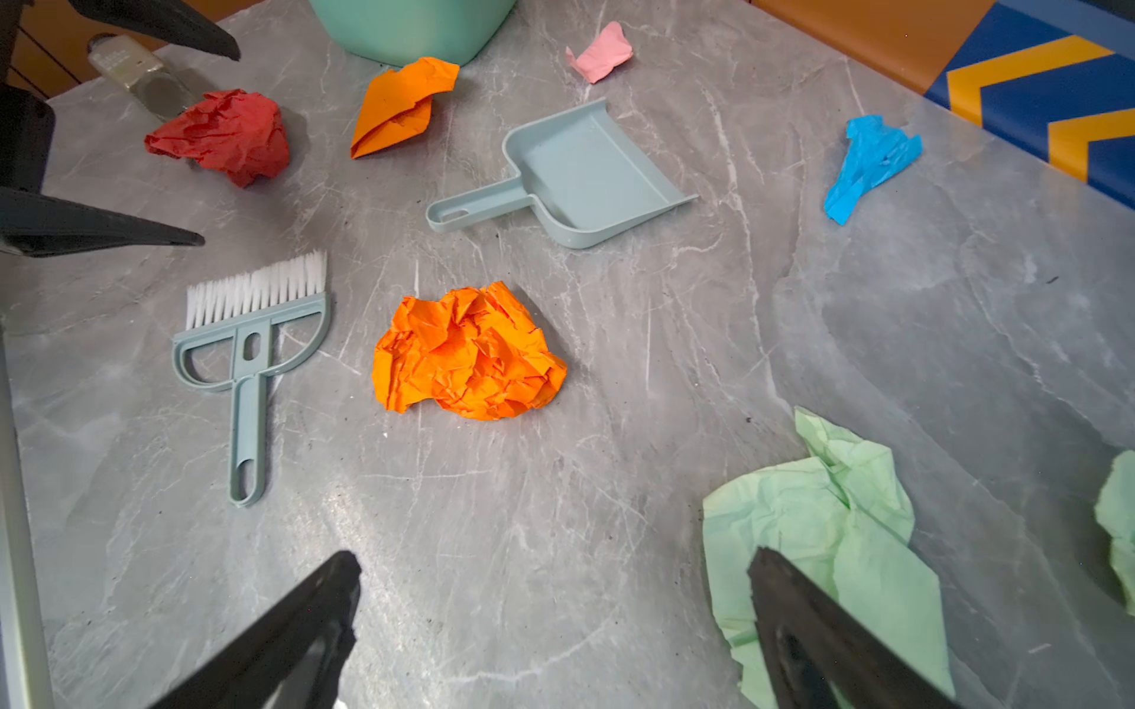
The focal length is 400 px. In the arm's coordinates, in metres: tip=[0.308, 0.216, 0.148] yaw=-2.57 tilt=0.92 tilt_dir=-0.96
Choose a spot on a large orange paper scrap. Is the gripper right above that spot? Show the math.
Large orange paper scrap: pixel (463, 353)
Spot straight below the gripper: (564, 558)
Gap right in the picture: about -0.062 m
Gap up in the picture: about 0.111 m
Picture right, in the arm's axes = (cos(yaw), sin(yaw)) = (cos(-2.57), sin(-2.57)) = (-0.841, -0.541)
Picture up, in the arm's axes = (-sin(yaw), cos(yaw)) = (0.541, -0.841)
Move = gap right * picture right + gap up * picture up = -0.062 * (-0.841, -0.541) + 0.111 * (0.541, -0.841) = (0.112, -0.060) m
Goal = tip + move = (0.308, 0.216) + (0.112, -0.060) = (0.420, 0.156) m
Distance to move = sqrt(0.112^2 + (-0.060)^2) = 0.127 m
Lined up (within 0.02 m)? 0.127 >= 0.02, so no
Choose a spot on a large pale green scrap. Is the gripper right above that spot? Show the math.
Large pale green scrap: pixel (821, 508)
Spot straight below the gripper: (564, 558)
Gap right in the picture: about 0.133 m
Gap up in the picture: about 0.022 m
Picture right, in the arm's axes = (cos(yaw), sin(yaw)) = (cos(-2.57), sin(-2.57)) = (-0.841, -0.541)
Picture up, in the arm's axes = (-sin(yaw), cos(yaw)) = (0.541, -0.841)
Move = gap right * picture right + gap up * picture up = 0.133 * (-0.841, -0.541) + 0.022 * (0.541, -0.841) = (-0.100, -0.090) m
Goal = tip + move = (0.308, 0.216) + (-0.100, -0.090) = (0.208, 0.126) m
Distance to move = sqrt((-0.100)^2 + (-0.090)^2) = 0.135 m
Lined up (within 0.02 m)? 0.135 >= 0.02, so no
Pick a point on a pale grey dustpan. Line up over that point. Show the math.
Pale grey dustpan: pixel (589, 183)
Spot straight below the gripper: (564, 558)
Gap right in the picture: about 0.025 m
Gap up in the picture: about 0.256 m
Picture right, in the arm's axes = (cos(yaw), sin(yaw)) = (cos(-2.57), sin(-2.57)) = (-0.841, -0.541)
Picture up, in the arm's axes = (-sin(yaw), cos(yaw)) = (0.541, -0.841)
Move = gap right * picture right + gap up * picture up = 0.025 * (-0.841, -0.541) + 0.256 * (0.541, -0.841) = (0.117, -0.229) m
Goal = tip + move = (0.308, 0.216) + (0.117, -0.229) = (0.425, -0.013) m
Distance to move = sqrt(0.117^2 + (-0.229)^2) = 0.257 m
Already lined up (within 0.02 m)? 0.257 >= 0.02, so no
